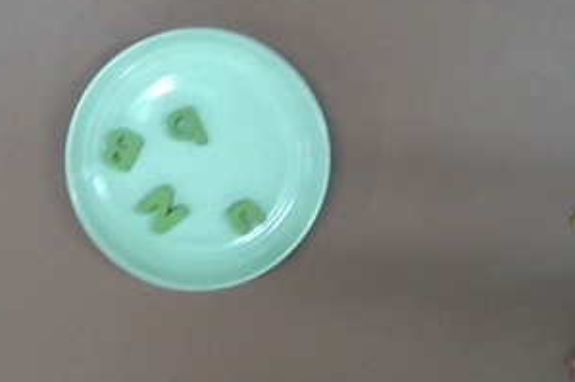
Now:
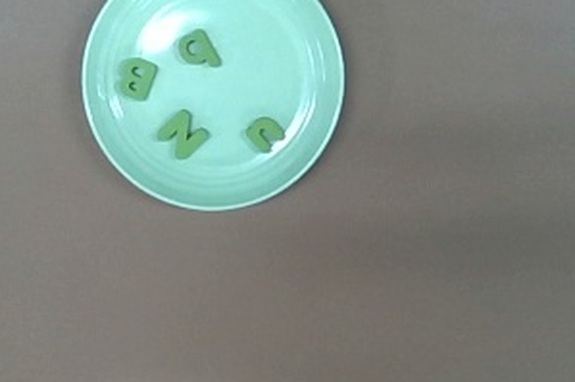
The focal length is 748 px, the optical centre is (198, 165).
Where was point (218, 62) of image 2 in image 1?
[205, 140]
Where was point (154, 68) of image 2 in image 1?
[141, 140]
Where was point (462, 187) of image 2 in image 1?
[436, 285]
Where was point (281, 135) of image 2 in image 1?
[261, 219]
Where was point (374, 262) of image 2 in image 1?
[342, 352]
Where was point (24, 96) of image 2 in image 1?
[5, 156]
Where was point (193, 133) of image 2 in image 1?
[173, 208]
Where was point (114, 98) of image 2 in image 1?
[97, 170]
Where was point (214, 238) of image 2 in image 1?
[184, 315]
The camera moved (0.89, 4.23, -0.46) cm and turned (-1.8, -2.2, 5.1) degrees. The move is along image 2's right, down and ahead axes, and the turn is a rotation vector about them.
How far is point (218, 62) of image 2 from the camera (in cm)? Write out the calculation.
Match in image 1: (205, 140)
Lens distortion: small
With the camera's turn undone = (205, 140) rotated by (1.8, 2.2, -5.1) degrees = (230, 115)
Shift in y = 115 - 62 = 53 px
Pixels from centre = 115 - 165 = -50 px
Depth = (focal length * move down - pixels from centre * move ahead) / shift = (748 * 4.23 - (-50) * (-0.46)) / 53 = (3164.04 - 23) / 53 = 3141.04 / 53 = 59.3 cm
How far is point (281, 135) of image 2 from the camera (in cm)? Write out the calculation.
Match in image 1: (261, 219)
Lens distortion: small
With the camera's turn undone = (261, 219) rotated by (1.8, 2.2, -5.1) degrees = (293, 189)
Shift in y = 189 - 135 = 54 px
Pixels from centre = 189 - 165 = 24 px
Depth = (focal length * move down - pixels from centre * move ahead) / shift = (748 * 4.23 - 24 * (-0.46)) / 54 = (3164.04 - (-11.04)) / 54 = 3175.08 / 54 = 58.8 cm
